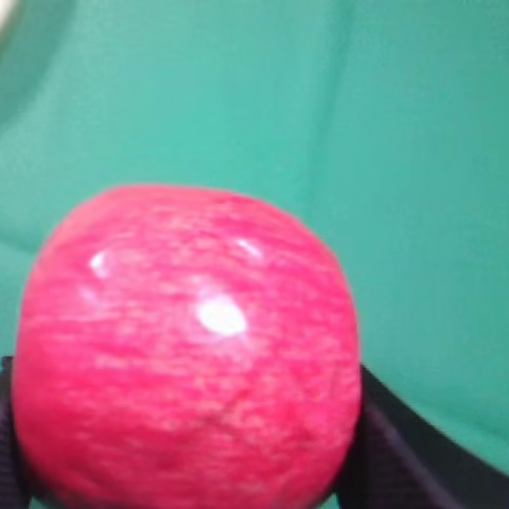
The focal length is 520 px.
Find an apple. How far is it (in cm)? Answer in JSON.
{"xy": [186, 365], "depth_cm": 7.6}
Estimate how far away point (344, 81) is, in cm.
24.4
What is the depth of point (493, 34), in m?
0.24
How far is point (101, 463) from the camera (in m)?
0.08
